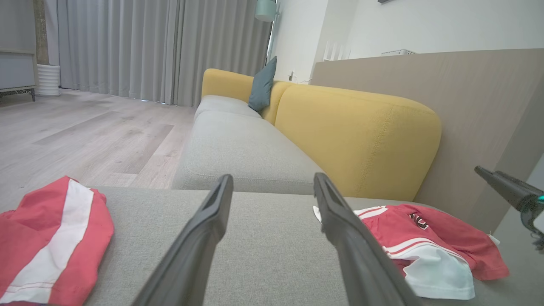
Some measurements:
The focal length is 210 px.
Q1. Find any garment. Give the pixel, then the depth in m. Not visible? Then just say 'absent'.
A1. 433,246, 0.31 metres

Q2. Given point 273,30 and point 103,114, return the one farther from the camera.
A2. point 273,30

